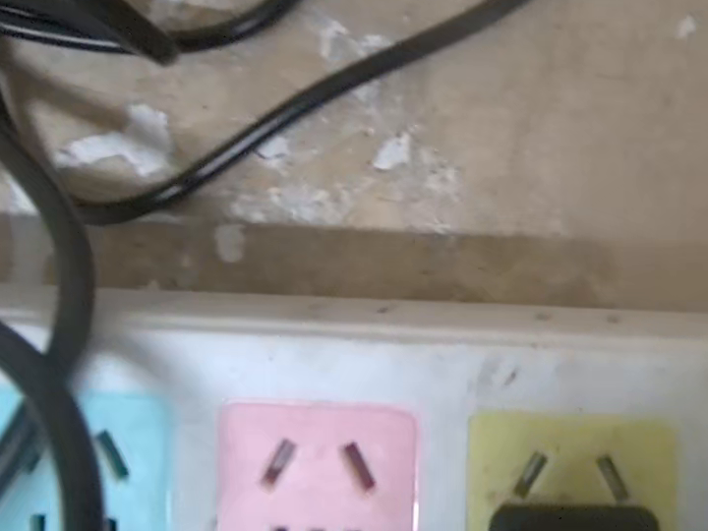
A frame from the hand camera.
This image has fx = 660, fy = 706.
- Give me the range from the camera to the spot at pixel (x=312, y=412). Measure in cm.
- about 11.9 centimeters
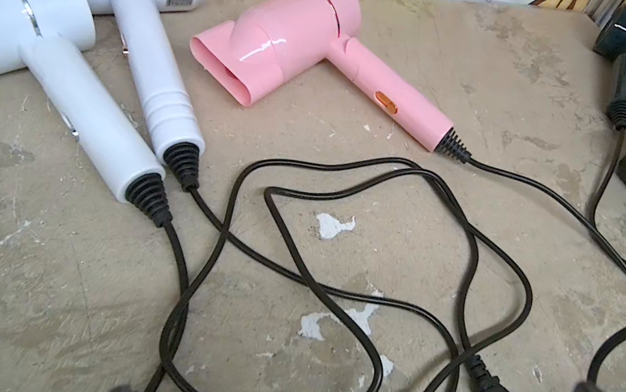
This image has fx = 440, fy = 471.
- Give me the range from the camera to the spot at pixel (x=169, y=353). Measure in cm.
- about 25.5 centimeters
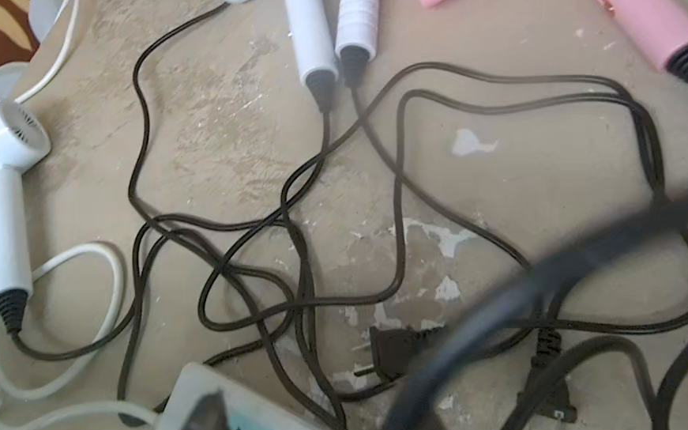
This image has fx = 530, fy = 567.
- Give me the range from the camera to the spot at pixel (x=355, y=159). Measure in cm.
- about 40.7 centimeters
